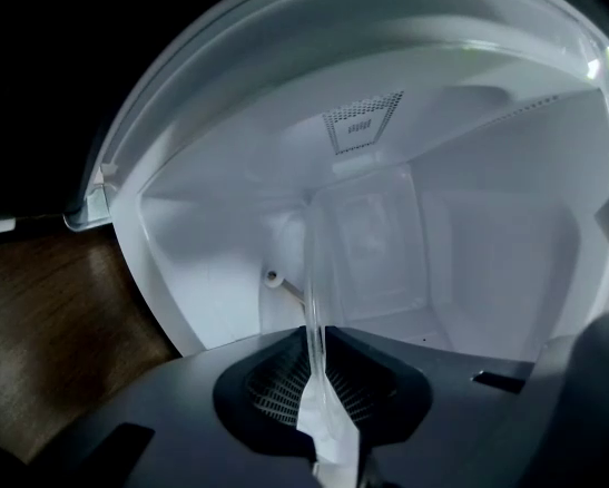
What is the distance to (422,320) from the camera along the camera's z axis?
25.1cm

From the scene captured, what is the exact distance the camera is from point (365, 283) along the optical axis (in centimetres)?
30.9

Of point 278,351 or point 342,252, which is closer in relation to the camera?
point 278,351

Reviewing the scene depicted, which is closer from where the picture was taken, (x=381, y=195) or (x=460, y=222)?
(x=460, y=222)

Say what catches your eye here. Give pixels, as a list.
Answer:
- clear glass turntable plate (318, 293)

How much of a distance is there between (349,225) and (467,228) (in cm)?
18.2

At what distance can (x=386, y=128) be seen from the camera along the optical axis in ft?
0.430

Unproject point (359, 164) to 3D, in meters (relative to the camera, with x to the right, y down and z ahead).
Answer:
(0.077, -0.115, 0.220)

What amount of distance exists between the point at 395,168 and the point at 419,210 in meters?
0.078

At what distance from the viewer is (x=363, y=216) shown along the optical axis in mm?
279

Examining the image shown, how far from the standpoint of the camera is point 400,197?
247mm

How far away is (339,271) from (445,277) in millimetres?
189

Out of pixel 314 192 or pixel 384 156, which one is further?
pixel 314 192

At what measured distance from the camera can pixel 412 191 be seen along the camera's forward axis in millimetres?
234

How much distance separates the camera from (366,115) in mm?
101

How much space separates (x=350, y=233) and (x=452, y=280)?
18.7 cm

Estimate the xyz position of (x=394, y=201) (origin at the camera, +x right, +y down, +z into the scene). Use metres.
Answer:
(0.149, -0.072, 0.253)

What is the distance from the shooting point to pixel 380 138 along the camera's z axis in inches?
6.23
